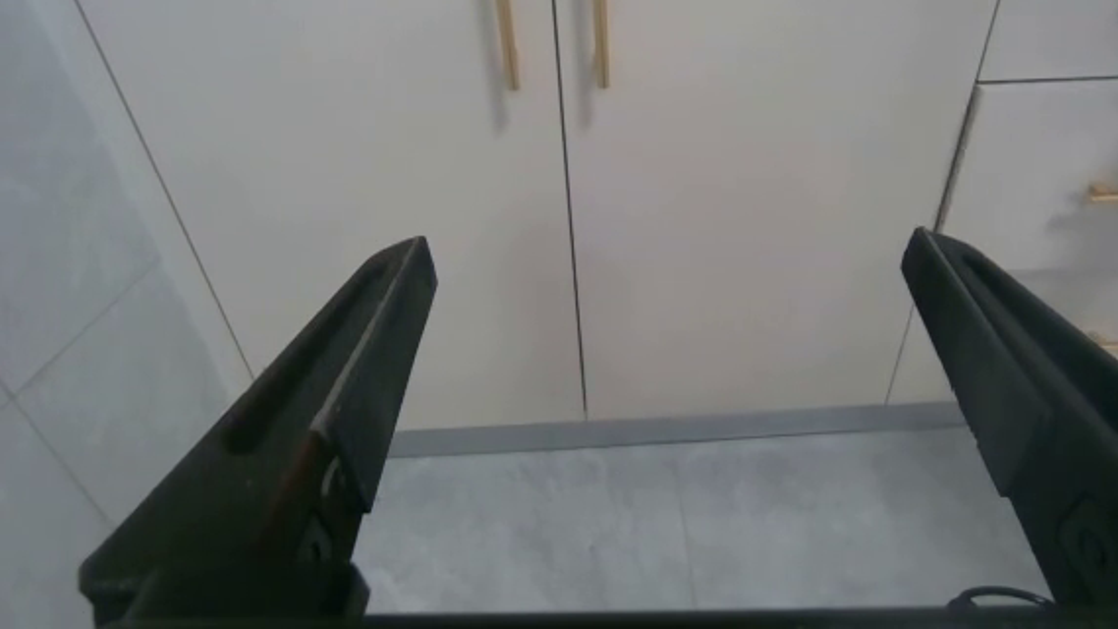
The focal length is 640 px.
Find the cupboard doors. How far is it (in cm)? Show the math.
Location: (549, 158)
Edges: (162, 182), (562, 151)
Apparent span = sqrt((562 - 162)^2 + (182 - 151)^2) = 401 px
True span: about 39.0 cm
Depth = focal length * true span / apparent span = 640 * 39.0 / 401 = 62.2 cm
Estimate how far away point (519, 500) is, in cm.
93.7
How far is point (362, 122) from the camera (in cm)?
60.1
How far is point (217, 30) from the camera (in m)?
0.543
